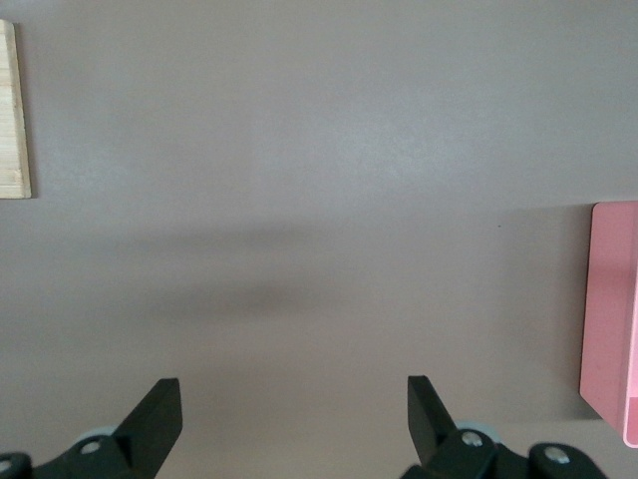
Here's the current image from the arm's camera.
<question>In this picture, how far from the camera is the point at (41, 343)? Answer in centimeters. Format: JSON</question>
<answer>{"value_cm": 58.7}</answer>
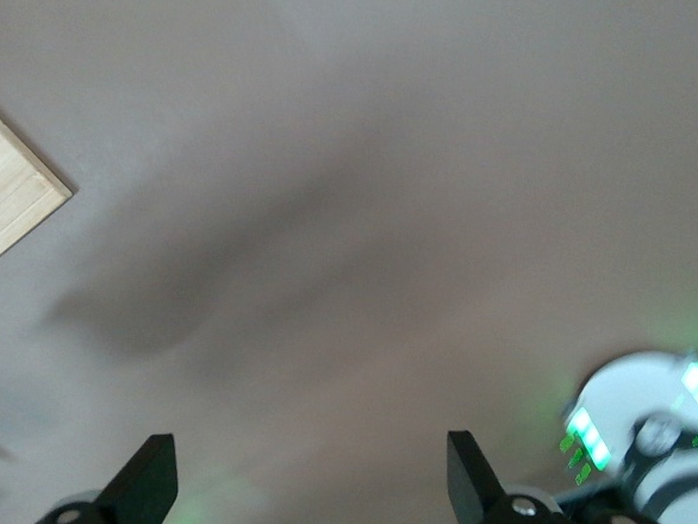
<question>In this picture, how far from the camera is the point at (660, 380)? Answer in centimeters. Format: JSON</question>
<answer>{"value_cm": 59.9}</answer>
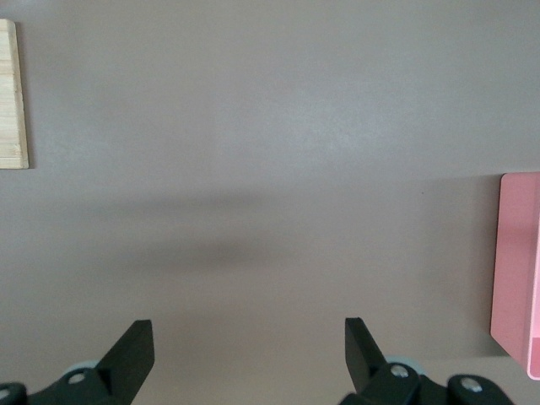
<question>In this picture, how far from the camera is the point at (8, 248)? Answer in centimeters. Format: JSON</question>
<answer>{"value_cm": 57.9}</answer>
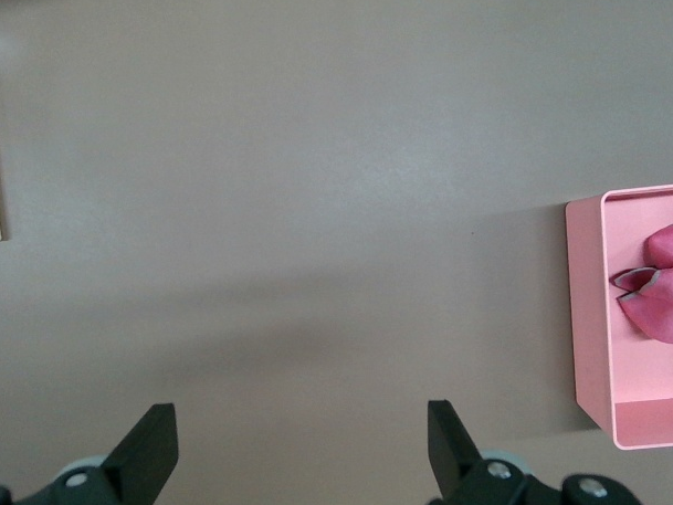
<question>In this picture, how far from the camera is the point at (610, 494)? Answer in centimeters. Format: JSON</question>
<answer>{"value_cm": 9.3}</answer>
